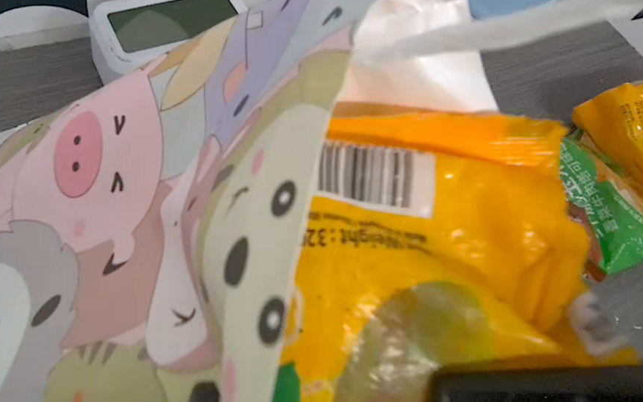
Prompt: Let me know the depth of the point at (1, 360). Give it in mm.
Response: ~124 millimetres

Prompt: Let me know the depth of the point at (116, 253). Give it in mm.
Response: ~121 millimetres

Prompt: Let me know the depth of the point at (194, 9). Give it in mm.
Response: ~399 millimetres

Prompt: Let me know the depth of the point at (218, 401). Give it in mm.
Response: ~88 millimetres

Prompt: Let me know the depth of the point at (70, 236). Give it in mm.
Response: ~133 millimetres

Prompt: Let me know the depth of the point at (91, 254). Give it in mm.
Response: ~126 millimetres

